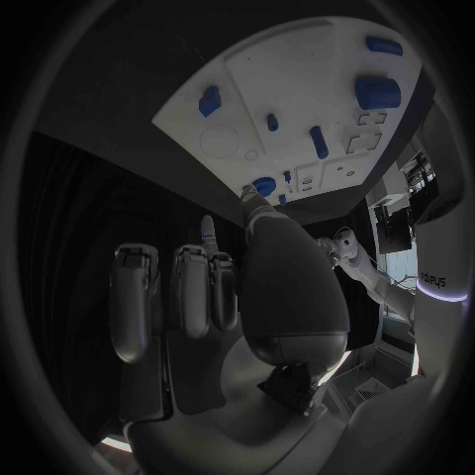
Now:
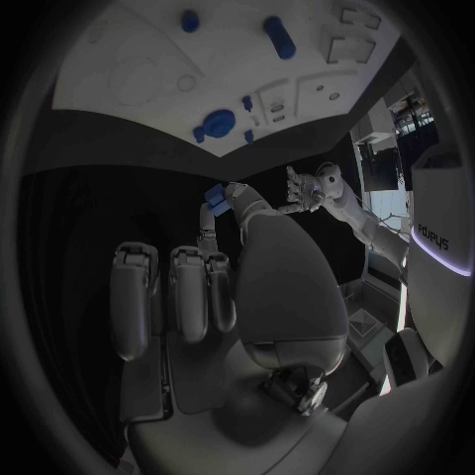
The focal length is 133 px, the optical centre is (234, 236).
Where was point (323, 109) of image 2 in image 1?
[341, 182]
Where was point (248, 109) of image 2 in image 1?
[288, 180]
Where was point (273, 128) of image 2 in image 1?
[302, 195]
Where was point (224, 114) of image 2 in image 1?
[268, 181]
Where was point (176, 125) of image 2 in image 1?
[233, 180]
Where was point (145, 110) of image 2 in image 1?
[217, 163]
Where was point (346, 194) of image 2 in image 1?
[360, 255]
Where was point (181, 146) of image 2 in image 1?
[229, 197]
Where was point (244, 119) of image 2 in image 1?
[282, 186]
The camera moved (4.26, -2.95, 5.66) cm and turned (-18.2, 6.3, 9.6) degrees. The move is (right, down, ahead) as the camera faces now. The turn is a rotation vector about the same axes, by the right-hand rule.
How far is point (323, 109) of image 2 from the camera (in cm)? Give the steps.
Match in image 1: (341, 182)
Lens distortion: too large to triangulate
Estimated depth ≈ 20.5 cm
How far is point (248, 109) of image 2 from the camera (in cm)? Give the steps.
Match in image 1: (288, 180)
Lens distortion: too large to triangulate
Estimated depth ≈ 17.5 cm
